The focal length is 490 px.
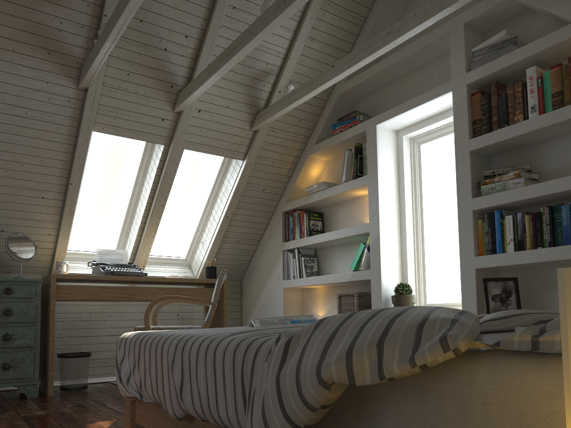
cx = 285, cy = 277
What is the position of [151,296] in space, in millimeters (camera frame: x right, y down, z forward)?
(-1006, 143, 3678)

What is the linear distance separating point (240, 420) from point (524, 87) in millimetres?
2378

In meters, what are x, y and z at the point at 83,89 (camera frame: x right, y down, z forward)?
(-1.21, -1.13, 2.95)

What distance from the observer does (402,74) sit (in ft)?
11.0

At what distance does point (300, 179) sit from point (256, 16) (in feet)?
4.30

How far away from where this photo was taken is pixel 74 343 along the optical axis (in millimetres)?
3811

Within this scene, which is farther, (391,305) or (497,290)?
(391,305)

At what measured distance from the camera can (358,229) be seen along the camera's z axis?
3.42 m

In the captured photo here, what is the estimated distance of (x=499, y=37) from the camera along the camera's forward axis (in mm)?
2558

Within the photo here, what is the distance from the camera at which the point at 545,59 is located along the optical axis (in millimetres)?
2483

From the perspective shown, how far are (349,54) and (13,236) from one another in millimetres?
2424

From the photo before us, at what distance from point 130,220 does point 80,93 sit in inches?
46.3

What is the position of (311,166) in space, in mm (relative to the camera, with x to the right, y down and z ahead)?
(217, -911, 4009)

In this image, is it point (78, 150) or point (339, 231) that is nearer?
point (78, 150)

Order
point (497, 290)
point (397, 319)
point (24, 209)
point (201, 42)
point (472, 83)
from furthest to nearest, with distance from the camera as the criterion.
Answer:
point (24, 209)
point (201, 42)
point (472, 83)
point (497, 290)
point (397, 319)

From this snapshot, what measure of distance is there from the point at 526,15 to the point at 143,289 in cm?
298

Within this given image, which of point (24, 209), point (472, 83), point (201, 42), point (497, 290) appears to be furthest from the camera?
point (24, 209)

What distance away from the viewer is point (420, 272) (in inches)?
131

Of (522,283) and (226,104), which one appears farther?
(226,104)

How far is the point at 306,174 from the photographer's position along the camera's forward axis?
13.3 ft

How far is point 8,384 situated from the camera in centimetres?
304

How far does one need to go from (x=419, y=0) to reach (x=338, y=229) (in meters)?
1.63

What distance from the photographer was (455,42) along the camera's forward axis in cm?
281
